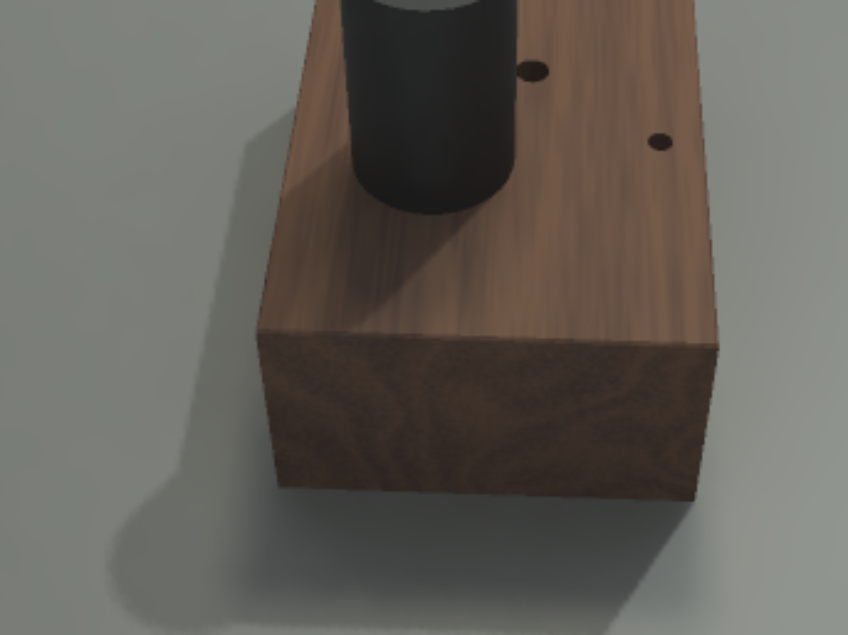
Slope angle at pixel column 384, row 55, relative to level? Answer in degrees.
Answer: 90
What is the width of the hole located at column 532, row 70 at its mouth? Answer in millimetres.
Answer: 6
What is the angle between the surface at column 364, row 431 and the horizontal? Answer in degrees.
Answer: 90
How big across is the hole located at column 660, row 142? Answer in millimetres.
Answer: 5
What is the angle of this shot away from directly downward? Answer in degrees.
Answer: 41
